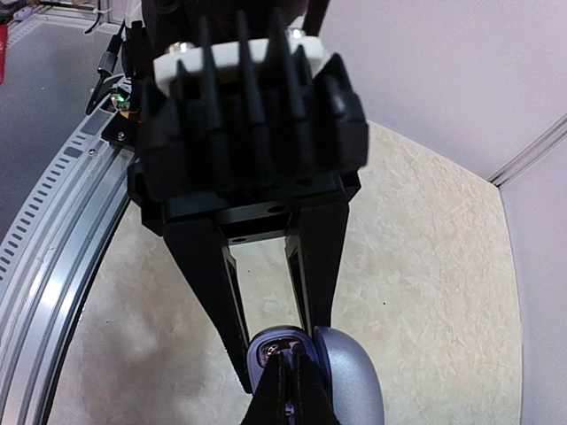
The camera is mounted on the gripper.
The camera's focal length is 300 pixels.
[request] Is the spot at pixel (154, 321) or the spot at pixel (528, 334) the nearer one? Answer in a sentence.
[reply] The spot at pixel (154, 321) is nearer.
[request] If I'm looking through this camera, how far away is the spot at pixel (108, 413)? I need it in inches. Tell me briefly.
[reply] About 8.7 inches from the camera.
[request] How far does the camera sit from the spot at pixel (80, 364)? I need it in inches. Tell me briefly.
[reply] Estimated at 9.2 inches.
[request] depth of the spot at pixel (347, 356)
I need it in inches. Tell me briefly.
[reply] 3.5 inches or so.
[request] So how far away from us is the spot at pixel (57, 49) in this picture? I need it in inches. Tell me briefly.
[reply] Roughly 16.6 inches from the viewpoint.
